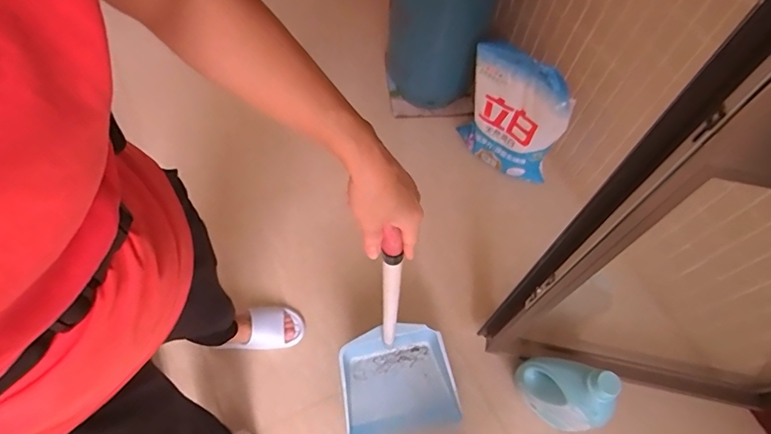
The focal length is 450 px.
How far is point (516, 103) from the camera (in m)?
1.27
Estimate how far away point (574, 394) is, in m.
0.94
